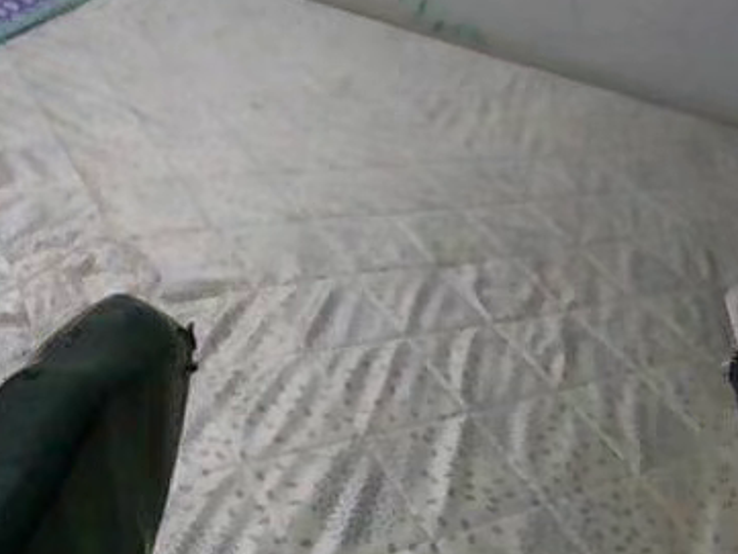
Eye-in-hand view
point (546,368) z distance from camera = 73.2 cm
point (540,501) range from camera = 60.5 cm
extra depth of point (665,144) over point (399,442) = 56.8 cm
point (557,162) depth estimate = 107.6 cm
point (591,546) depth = 57.9 cm
